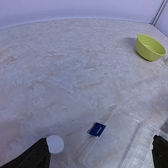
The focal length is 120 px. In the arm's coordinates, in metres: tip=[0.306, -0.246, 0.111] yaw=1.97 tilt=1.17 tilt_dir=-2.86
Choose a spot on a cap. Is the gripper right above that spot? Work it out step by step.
Cap: pixel (55, 144)
Going straight down, the gripper lands at: (83, 157)
Gap right in the image ≈ -0.044 m
Gap up in the image ≈ 0.016 m
Image right, in the arm's axes = (cos(yaw), sin(yaw)) = (cos(1.97), sin(1.97)) = (-0.389, 0.921)
Image up, in the arm's axes = (-sin(yaw), cos(yaw)) = (-0.921, -0.389)
Move = gap right × image right + gap up × image up = -0.044 × (-0.389, 0.921) + 0.016 × (-0.921, -0.389) = (0.002, -0.047) m
Target = tip + move = (0.306, -0.246) + (0.002, -0.047) = (0.308, -0.293) m
Distance to move = √(0.002² + (-0.047)²) = 0.047 m
Lined up (within 0.02 m)? 0.047 ≥ 0.02, so no
